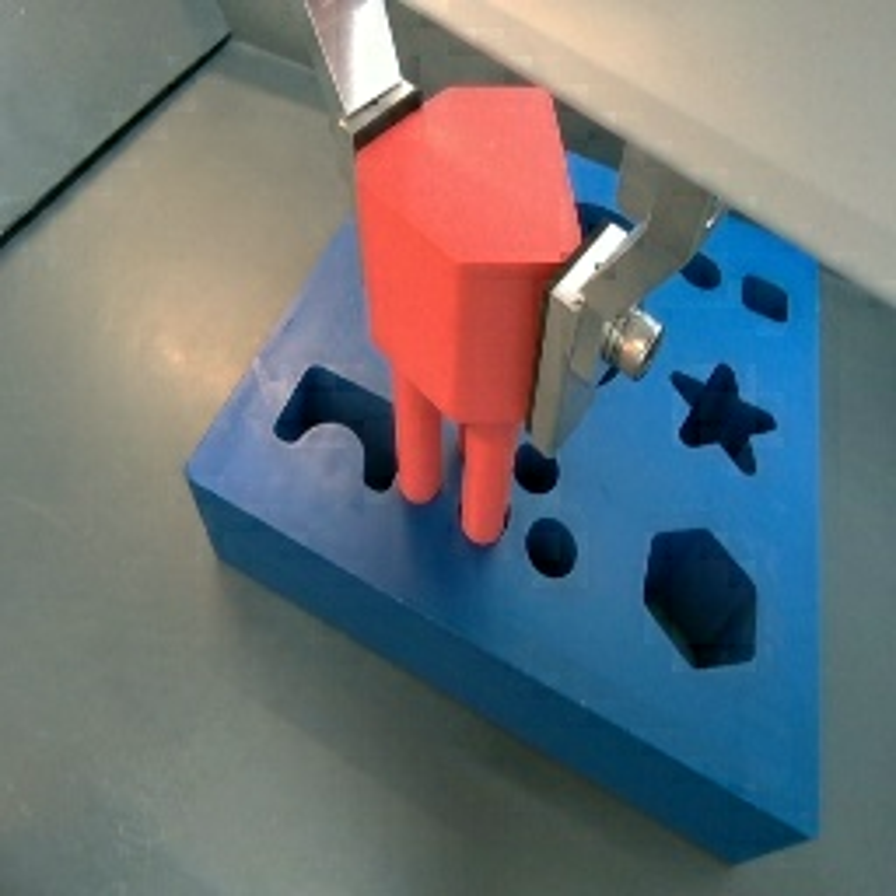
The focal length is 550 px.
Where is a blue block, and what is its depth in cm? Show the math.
Position in the image: (673, 596)
Opposite edges: (211, 539), (817, 539)
Size in the image = 817 - 211 = 606 px
Physical size ~ 24.2 cm
Distance = focal length * physical size / size in the image = 550 * 24.2 / 606 = 22.0 cm
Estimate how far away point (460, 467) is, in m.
0.214
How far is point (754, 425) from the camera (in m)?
0.243
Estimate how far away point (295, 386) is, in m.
0.225
